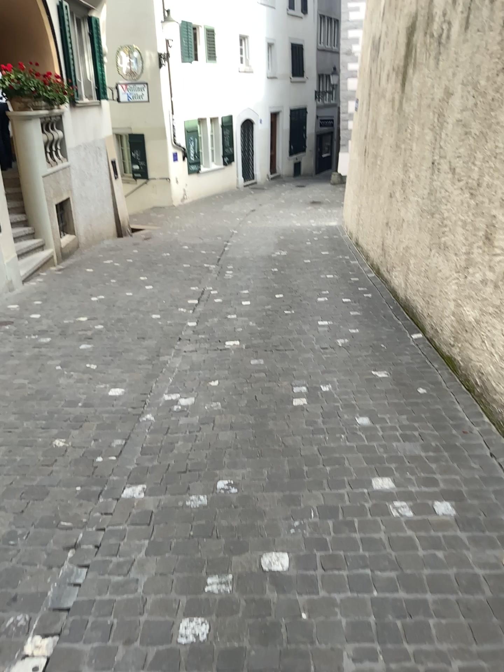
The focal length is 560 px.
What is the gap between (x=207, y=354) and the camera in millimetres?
4523

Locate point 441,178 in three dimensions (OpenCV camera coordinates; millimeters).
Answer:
(1433, -1132, 4207)

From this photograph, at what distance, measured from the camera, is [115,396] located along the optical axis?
3.76 metres

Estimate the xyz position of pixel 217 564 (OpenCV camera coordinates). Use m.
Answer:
(-0.12, 0.89, 2.11)

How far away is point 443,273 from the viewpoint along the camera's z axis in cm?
411

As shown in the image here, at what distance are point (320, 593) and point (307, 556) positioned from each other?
0.64 feet

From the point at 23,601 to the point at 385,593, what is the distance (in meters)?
1.26

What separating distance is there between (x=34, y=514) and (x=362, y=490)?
1.47 meters

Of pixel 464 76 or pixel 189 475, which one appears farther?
pixel 464 76

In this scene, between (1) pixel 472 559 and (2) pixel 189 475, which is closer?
(1) pixel 472 559

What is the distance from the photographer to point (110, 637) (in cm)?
179

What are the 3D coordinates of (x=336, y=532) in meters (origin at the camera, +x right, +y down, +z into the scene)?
(0.34, 0.82, 2.25)

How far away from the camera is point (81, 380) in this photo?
4039 millimetres

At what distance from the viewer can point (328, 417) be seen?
3.34m

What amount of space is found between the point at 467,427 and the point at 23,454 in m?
2.44

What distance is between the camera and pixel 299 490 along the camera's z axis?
8.42ft

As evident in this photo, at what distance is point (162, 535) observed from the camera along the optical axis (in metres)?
2.30

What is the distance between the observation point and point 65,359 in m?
4.47

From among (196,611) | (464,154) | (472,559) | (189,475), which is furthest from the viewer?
(464,154)

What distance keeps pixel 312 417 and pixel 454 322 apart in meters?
1.30

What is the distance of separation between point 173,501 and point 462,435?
1.60 metres

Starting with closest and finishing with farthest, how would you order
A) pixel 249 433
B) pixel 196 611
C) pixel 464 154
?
pixel 196 611 → pixel 249 433 → pixel 464 154
